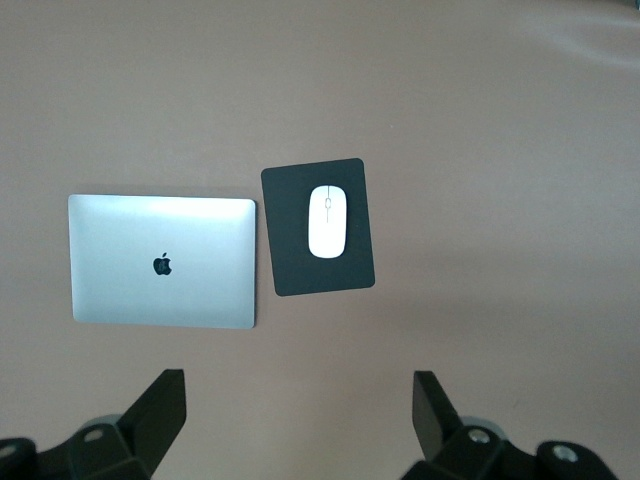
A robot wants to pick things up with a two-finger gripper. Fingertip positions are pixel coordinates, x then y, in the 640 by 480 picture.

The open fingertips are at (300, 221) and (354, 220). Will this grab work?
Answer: Yes

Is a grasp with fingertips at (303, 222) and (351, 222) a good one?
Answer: Yes

